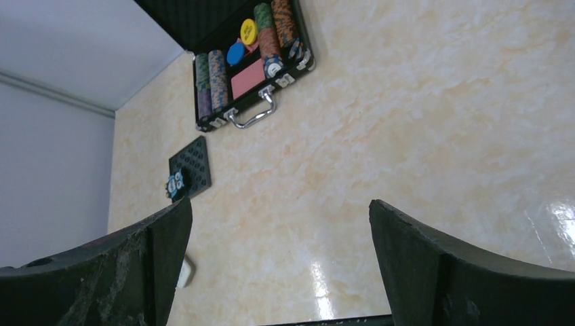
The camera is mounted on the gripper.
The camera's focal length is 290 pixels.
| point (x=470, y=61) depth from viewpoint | 38.0 cm |
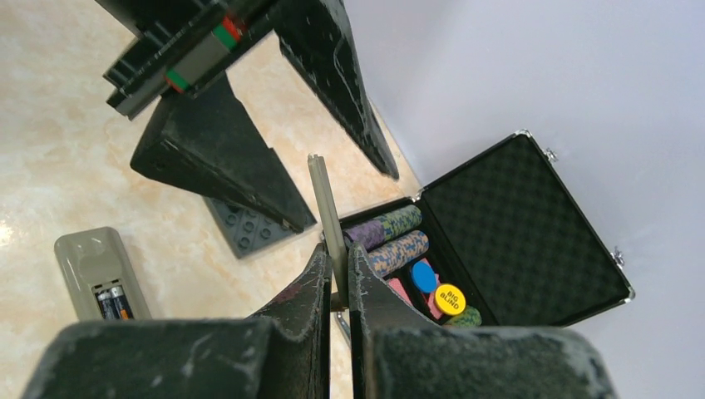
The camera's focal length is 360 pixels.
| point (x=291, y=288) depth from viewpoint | 9.6 cm |
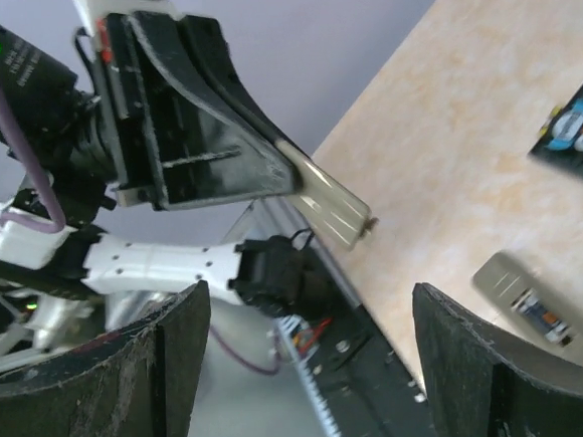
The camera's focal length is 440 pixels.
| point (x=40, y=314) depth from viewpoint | 129.3 cm |
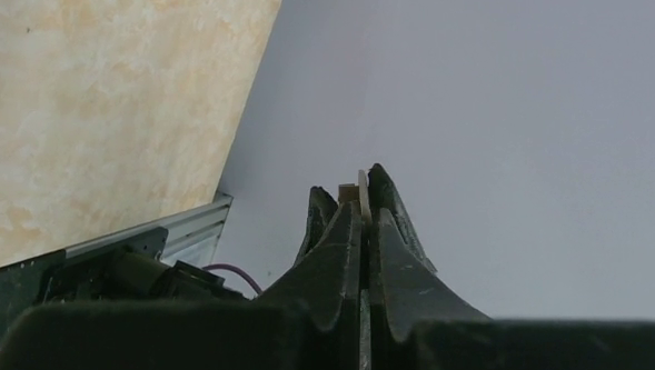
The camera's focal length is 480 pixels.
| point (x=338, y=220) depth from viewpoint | 12.8 cm |
